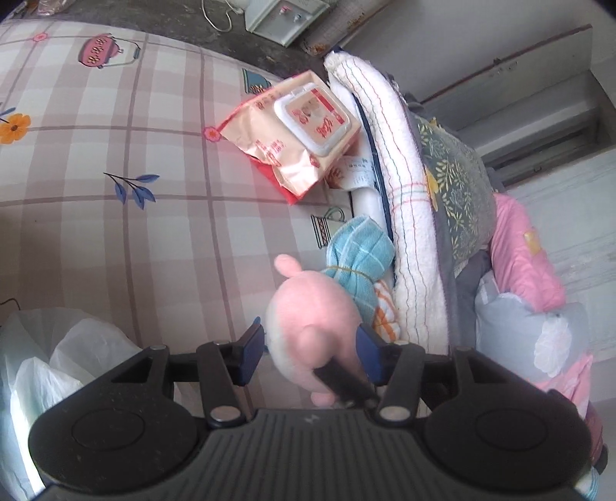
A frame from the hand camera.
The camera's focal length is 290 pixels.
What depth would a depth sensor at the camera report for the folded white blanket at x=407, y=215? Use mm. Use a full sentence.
The depth at the folded white blanket at x=407, y=215 is 347 millimeters.

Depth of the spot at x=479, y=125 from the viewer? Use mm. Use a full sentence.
Along the camera's viewing axis, the spot at x=479, y=125 is 2355 millimeters out.

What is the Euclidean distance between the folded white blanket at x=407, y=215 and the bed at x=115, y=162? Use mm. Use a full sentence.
As the crow flies, the folded white blanket at x=407, y=215 to the bed at x=115, y=162 is 327 millimeters.

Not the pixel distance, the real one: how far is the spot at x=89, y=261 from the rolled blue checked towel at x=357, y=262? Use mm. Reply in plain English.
Straight-line distance, the spot at x=89, y=261 to the rolled blue checked towel at x=357, y=262: 253 millimeters.

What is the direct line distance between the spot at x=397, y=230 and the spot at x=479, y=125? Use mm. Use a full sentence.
The straight-line distance between the spot at x=397, y=230 and the spot at x=479, y=125 is 2926 millimeters.

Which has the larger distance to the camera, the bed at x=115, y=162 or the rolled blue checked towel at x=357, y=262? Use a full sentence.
When the bed at x=115, y=162 and the rolled blue checked towel at x=357, y=262 are compared by camera distance, the farther is the rolled blue checked towel.

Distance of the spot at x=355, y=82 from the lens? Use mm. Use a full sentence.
The camera sees the spot at x=355, y=82 at a depth of 393 millimeters.

